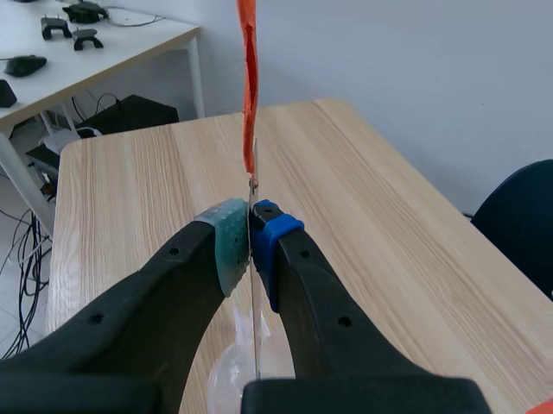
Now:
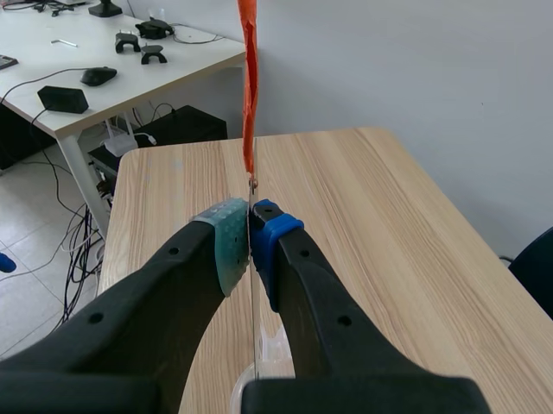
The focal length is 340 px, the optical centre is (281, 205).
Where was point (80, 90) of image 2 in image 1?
[5, 82]
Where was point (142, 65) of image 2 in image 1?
[75, 51]
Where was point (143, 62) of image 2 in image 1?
[77, 48]
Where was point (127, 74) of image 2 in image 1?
[59, 62]
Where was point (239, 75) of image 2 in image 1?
[185, 58]
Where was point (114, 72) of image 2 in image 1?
[43, 60]
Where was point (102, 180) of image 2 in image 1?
[46, 182]
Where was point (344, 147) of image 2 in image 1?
[301, 121]
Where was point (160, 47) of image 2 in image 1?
[94, 31]
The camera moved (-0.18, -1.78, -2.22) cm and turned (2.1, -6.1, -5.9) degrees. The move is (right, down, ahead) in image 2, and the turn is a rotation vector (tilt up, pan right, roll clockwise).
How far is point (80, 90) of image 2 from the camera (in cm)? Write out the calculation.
In image 1: (5, 82)
Lens distortion: too large to triangulate
Depth ≈ 81.2 cm
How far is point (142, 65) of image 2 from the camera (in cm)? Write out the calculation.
In image 1: (75, 51)
Lens distortion: small
With the camera's turn undone = (75, 51) rotated by (-2.1, 6.1, 5.9) degrees = (139, 56)
Disparity in y = 56 - 65 = -9 px, too small to triangulate
Depth ≈ 107.0 cm
